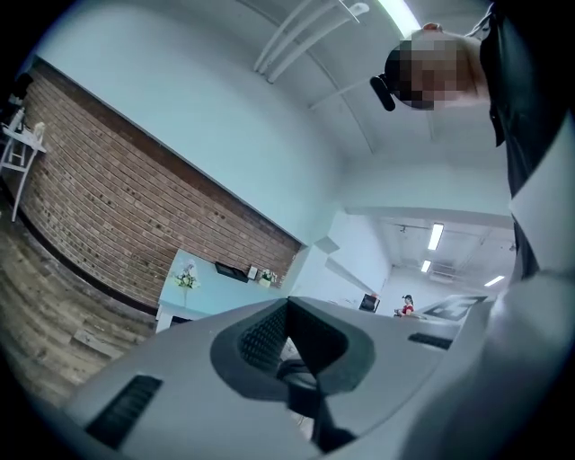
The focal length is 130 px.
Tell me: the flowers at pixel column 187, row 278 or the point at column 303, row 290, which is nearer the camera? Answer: The flowers at pixel column 187, row 278.
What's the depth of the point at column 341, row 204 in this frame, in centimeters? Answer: Around 180cm.
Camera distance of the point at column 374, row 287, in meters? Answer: Around 3.82m.
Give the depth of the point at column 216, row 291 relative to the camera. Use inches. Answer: Around 28in.
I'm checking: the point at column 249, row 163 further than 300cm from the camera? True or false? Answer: False.
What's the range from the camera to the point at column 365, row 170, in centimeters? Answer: Around 181cm.
